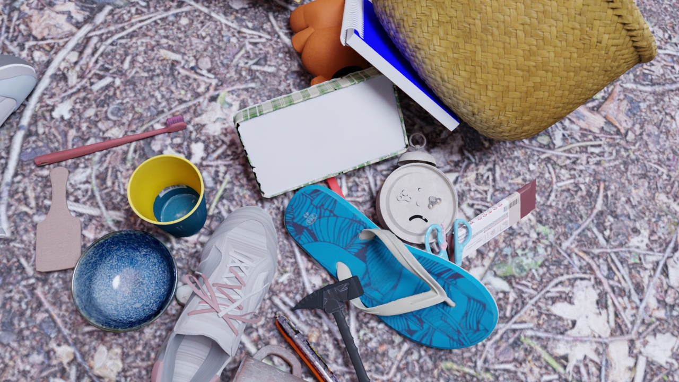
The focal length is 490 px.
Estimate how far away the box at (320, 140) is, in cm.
61.9
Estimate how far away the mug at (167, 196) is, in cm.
57.1
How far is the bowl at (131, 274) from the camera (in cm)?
56.9
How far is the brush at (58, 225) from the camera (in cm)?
60.2
